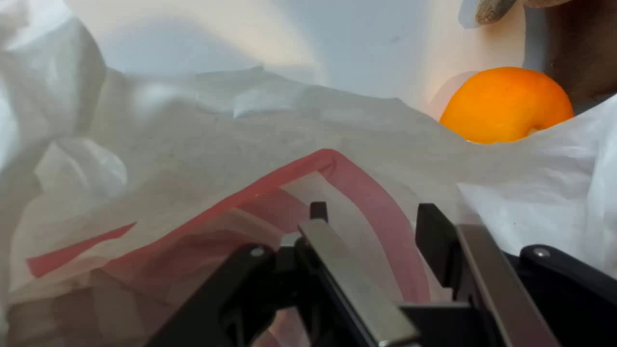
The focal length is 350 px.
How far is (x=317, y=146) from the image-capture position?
0.22 meters

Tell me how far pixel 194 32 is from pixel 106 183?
94mm

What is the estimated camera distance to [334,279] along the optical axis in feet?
0.30

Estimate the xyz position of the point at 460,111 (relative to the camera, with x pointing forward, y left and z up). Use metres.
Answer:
(0.233, -0.099, 0.042)

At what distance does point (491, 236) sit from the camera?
4.83 inches

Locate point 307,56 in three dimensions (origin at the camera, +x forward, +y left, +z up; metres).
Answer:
(0.212, 0.001, 0.071)

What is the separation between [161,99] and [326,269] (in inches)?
5.81

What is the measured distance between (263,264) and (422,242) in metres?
0.09

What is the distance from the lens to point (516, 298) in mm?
88

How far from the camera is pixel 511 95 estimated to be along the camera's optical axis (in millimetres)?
220

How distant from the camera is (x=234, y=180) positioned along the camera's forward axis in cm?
20.9

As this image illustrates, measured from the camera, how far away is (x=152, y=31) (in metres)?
0.19

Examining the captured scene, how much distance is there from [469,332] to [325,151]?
0.15 metres

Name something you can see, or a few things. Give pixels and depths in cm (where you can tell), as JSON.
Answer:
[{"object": "orange", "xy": [506, 103], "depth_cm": 21.9}, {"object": "bag", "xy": [366, 207]}]

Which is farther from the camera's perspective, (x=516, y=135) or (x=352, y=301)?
(x=516, y=135)

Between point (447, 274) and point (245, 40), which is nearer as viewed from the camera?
point (447, 274)

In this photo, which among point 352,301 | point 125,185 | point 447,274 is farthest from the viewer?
point 125,185

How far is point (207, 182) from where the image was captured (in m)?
0.20
